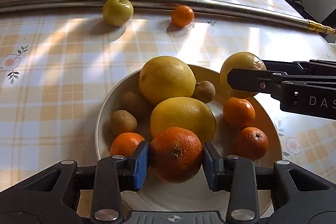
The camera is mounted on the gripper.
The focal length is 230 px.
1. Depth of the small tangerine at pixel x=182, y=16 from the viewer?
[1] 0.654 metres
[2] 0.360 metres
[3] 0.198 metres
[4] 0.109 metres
[2]
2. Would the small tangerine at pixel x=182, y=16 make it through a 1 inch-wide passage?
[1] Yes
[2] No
[2]
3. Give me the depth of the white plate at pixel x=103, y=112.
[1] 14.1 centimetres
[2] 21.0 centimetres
[2]
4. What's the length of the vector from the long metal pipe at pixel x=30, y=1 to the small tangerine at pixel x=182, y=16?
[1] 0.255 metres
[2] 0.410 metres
[1]
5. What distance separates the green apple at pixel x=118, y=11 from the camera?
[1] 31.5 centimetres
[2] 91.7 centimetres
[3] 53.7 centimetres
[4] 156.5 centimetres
[1]
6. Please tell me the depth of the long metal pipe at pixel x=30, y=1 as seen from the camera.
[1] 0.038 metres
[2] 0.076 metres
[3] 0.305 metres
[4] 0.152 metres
[3]
